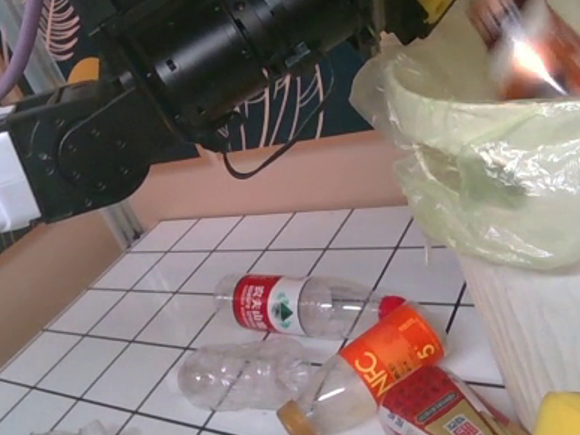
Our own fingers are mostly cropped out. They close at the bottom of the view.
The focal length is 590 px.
1. Find the gripper displacement, left-right and up-down in the camera view, that aligns it with the blurred brown bottle at column 522, row 38.
13.3 cm right / 1.9 cm up
2. remaining end effector advance to the blurred brown bottle at column 522, row 38?
22.7 cm
